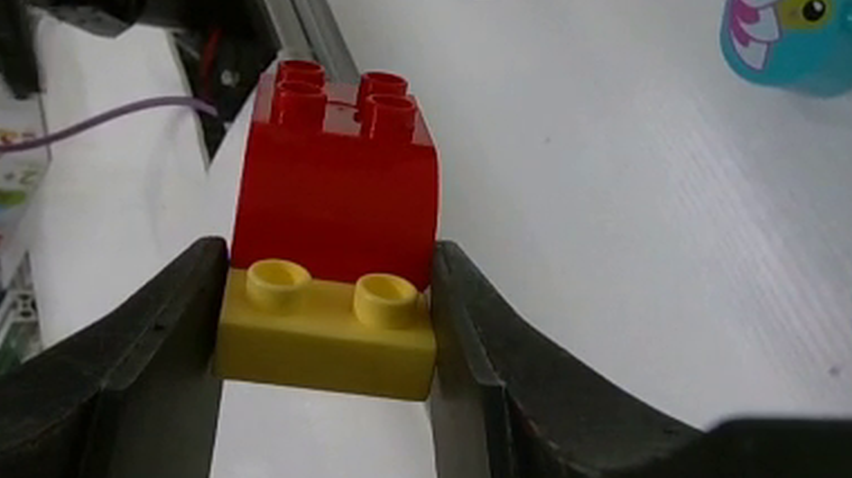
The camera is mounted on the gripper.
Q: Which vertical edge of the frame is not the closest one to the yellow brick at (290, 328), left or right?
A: right
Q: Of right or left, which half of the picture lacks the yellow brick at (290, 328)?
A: right
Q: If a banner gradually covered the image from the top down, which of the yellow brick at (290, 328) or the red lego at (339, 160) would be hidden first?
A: the red lego
